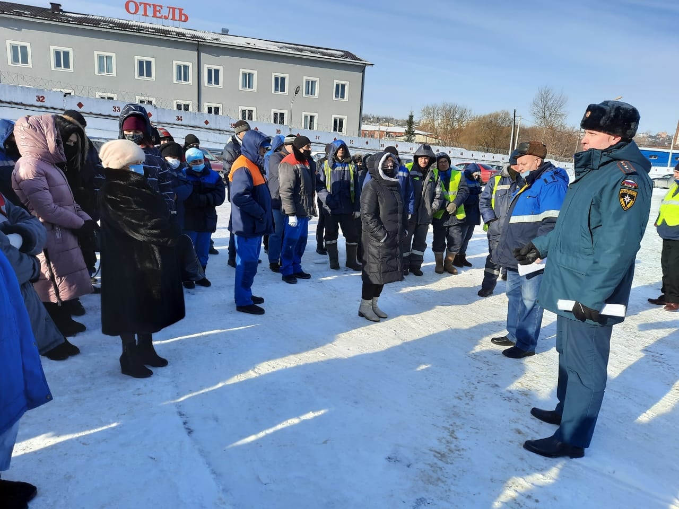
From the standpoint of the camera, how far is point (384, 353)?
161 inches

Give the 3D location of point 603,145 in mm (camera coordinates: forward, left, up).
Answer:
(2559, -1564, 649)

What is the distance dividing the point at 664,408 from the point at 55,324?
510 cm

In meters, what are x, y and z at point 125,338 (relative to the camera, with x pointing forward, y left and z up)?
(3.33, 1.65, -0.64)

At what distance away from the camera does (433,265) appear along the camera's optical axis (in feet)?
25.1

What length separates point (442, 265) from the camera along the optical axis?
7.30m

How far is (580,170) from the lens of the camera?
2.65 metres

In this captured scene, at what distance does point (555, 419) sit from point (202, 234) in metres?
4.64

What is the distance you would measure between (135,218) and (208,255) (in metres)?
3.96

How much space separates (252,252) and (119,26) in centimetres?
3443

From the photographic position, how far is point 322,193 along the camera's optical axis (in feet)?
22.6

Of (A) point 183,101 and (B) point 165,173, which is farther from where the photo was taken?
(A) point 183,101

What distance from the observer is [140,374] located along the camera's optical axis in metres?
3.36

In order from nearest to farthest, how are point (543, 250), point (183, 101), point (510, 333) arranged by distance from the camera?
point (543, 250) < point (510, 333) < point (183, 101)

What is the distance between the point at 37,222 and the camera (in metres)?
2.86

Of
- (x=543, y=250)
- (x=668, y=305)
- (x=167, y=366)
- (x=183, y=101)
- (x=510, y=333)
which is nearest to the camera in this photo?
(x=543, y=250)

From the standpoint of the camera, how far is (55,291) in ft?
12.7

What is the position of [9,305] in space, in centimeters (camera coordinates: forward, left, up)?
(185, 141, -22)

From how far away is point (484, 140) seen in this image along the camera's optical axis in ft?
208

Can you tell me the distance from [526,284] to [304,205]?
323 centimetres

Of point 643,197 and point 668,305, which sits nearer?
point 643,197

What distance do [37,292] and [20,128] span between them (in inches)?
55.9

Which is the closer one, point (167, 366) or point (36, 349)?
point (36, 349)
